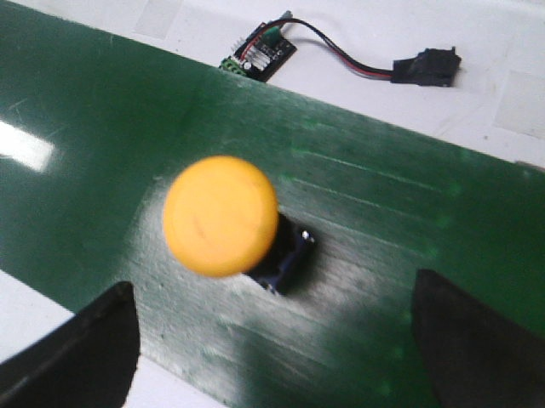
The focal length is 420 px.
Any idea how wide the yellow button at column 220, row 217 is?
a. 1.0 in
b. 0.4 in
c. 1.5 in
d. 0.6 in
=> c
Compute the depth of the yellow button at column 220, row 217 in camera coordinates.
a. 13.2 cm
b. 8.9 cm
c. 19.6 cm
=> a
